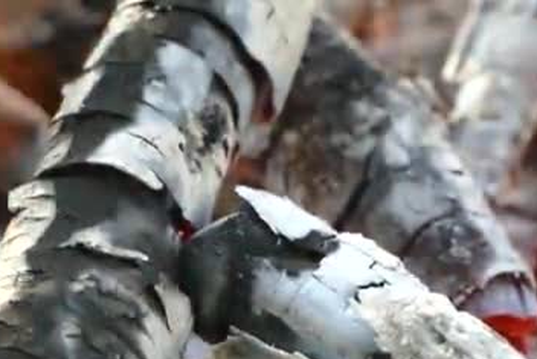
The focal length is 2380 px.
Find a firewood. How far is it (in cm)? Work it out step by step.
Pixel: (395, 179)
Endpoints: (298, 75), (533, 326)
Size in the image = sqrt((533 - 298)**2 + (326 - 75)**2) = 344 px
Physical size ~ 15.0 cm
Distance from the camera = focal length * physical size / size in the image = 2380 * 15.0 / 344 = 103.8 cm
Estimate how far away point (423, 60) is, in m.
1.357
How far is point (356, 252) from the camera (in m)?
0.806
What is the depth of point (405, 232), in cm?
102.2
